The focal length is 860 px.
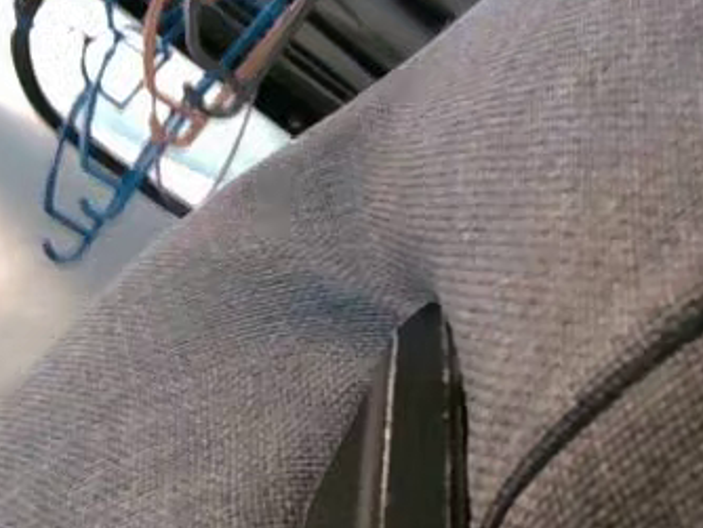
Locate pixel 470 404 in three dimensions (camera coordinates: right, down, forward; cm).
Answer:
(1.0, 1.2, 7.4)

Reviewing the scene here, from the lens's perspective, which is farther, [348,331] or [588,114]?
[348,331]

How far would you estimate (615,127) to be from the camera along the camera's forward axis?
0.07m

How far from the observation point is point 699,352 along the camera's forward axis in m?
0.06

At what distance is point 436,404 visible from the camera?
0.246ft

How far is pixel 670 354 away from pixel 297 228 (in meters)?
0.07

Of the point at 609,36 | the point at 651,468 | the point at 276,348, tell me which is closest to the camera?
the point at 651,468

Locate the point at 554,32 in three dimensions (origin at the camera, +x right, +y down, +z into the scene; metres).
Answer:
(0.022, -0.025, 0.091)

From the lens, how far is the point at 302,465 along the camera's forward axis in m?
0.09

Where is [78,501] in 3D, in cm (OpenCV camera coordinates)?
(-3.3, 2.9, 10.9)

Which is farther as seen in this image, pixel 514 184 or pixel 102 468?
pixel 102 468

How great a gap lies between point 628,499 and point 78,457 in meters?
0.08

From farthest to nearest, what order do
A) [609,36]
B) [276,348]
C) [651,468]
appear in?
1. [276,348]
2. [609,36]
3. [651,468]

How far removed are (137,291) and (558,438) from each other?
90 mm

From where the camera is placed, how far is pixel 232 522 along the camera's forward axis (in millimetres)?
94

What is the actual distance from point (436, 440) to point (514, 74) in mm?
43

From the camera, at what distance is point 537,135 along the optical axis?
0.265 ft

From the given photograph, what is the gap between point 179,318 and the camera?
0.13 metres

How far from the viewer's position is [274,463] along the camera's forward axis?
0.10 m

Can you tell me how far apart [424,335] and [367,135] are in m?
0.05

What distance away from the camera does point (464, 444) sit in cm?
7.3

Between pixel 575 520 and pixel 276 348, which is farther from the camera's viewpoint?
pixel 276 348
